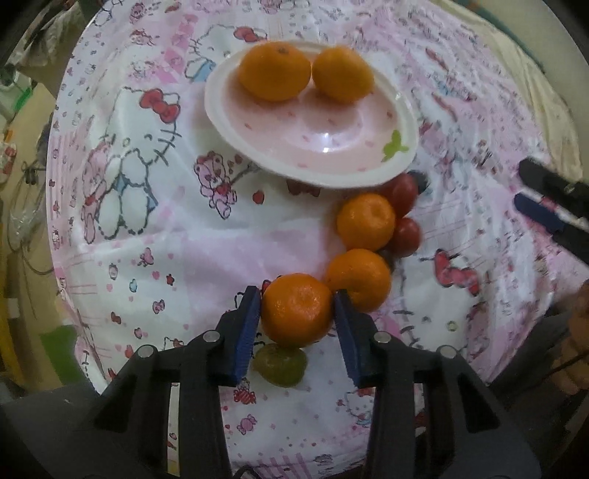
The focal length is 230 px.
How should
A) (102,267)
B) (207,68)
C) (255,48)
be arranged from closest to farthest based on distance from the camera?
(102,267), (255,48), (207,68)

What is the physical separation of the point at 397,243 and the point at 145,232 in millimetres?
179

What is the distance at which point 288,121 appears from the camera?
0.604 ft

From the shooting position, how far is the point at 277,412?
4.78 inches

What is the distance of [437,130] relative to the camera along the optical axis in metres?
0.20

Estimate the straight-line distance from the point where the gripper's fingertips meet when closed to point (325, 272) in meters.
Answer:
0.04

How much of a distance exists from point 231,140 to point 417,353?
0.16 meters

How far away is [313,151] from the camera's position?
0.18m

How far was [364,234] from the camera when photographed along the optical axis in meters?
0.15

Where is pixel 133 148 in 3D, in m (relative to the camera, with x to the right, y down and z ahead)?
(-0.120, -0.065, 0.127)

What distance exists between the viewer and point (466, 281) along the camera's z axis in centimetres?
16.3

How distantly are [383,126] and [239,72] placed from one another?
147 mm

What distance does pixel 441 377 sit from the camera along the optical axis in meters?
0.05

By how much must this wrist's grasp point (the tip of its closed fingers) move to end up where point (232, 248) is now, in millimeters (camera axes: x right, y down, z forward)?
(-42, -27, 17)

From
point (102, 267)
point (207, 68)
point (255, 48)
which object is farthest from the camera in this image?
point (207, 68)

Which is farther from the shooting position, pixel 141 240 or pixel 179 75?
pixel 179 75

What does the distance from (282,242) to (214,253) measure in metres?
0.05

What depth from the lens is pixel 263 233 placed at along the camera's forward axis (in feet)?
0.51

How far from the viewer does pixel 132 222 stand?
0.12 meters

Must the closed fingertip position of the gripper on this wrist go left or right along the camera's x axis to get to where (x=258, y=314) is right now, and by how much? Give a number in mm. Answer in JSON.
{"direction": "left", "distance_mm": 19}

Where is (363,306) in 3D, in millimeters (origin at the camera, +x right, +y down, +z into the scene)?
(43, 44, 135)

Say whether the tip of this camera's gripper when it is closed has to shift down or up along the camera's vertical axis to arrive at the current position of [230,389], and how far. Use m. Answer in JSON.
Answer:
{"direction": "down", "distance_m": 0.067}

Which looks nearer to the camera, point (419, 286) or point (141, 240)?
point (141, 240)

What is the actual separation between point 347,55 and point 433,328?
0.25m

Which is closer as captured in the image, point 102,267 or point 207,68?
point 102,267

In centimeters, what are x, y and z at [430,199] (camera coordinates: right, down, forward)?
(13.0, -3.5, 18.9)

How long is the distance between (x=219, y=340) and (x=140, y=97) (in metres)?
0.20
